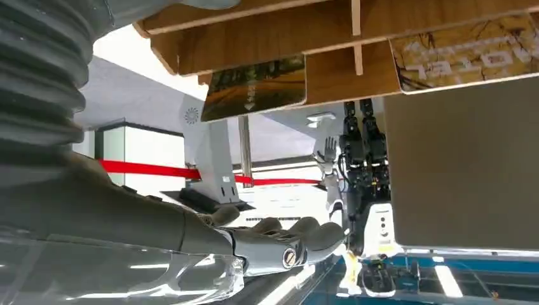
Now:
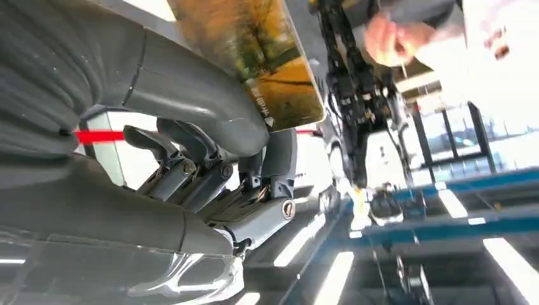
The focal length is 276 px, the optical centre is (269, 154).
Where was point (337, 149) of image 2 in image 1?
[338, 211]
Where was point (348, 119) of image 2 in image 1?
[354, 183]
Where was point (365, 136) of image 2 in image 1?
[368, 203]
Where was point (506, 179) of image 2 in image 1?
[507, 265]
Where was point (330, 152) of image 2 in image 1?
[331, 211]
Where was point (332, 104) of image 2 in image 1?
[341, 166]
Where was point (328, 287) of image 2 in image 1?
out of view
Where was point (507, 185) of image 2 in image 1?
[508, 272]
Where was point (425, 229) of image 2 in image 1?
[416, 302]
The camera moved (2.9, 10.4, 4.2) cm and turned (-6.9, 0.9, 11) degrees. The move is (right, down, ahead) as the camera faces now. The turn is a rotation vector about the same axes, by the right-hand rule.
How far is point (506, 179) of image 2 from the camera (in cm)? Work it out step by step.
Match in image 1: (507, 265)
Lens distortion: small
With the camera's turn undone = (507, 265) rotated by (6.9, -0.9, -11) degrees = (506, 183)
Parallax in y = 183 - 179 = 4 px, too small to triangulate
Depth by eye ≈ 582.0 cm
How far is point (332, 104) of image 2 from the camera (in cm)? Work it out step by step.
Match in image 1: (341, 166)
Lens distortion: small
With the camera's turn undone = (341, 166) rotated by (6.9, -0.9, -11) degrees = (335, 119)
Parallax in y = 119 - 104 = 15 px
Pixels from centre = 119 - 154 = -35 px
Depth = (focal length · move down - pixels from centre · move ahead) / parallax = (276 · 10.4 - (-35) · 4.2) / 15 = (2870.4 - (-147)) / 15 = 3017.4 / 15 = 201.2 cm
